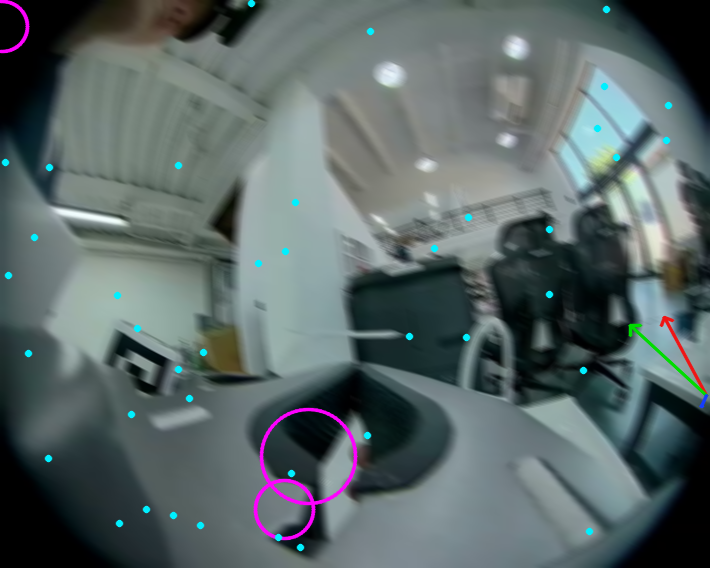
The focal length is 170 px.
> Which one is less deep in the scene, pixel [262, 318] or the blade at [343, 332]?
The blade at [343, 332]
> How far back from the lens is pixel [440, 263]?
Roughly 56 centimeters
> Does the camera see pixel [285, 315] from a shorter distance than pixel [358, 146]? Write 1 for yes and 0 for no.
1
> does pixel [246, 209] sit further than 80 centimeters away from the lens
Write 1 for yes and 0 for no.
1
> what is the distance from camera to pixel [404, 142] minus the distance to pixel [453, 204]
Roughly -89 centimeters
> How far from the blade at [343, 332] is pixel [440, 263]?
Roughly 43 centimeters
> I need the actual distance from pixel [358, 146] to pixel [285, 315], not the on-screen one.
Roughly 570 centimeters
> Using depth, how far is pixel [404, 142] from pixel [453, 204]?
Roughly 263 centimeters
